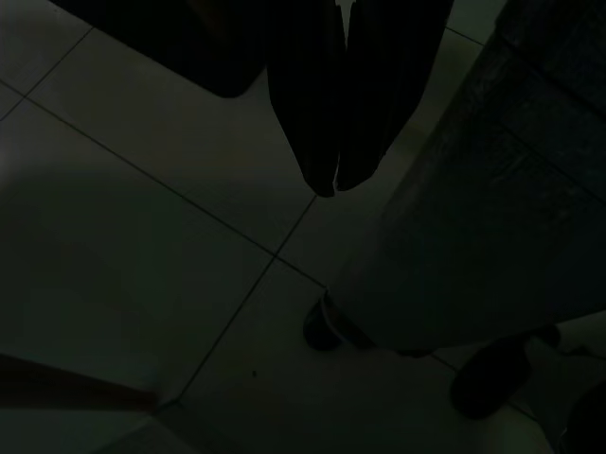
### Farther one, the point at (560, 438) or the point at (203, 338)? Answer in JSON.
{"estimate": "point at (203, 338)"}

### Is the gap between the camera and the point at (442, 367) smaller than 20 centimetres? Answer in JSON.
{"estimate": false}

### Along the viewing direction, how far away is the point at (312, 214) (centimetres)? Roughly is fine. Answer in JSON.
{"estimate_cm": 61}

### I'd like the distance from the camera to the point at (137, 183). In centimetres, please. Roughly is fine. Answer in JSON.
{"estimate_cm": 65}

### How far are the point at (312, 214) and the point at (560, 438) from each other (centimetres)? Roughly is fine. Answer in JSON.
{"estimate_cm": 41}

### Could you work out the distance between the point at (137, 183) and the point at (261, 377) (centimetres)? Roughly is fine. Answer in JSON.
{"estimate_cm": 39}

### Along the viewing direction, how far away is the point at (281, 241) (centimetres)? Roughly is fine. Answer in JSON.
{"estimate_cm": 60}

### what depth is the point at (261, 377) at
In centimetres, please. Roughly is fine. Answer in JSON.
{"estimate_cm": 55}

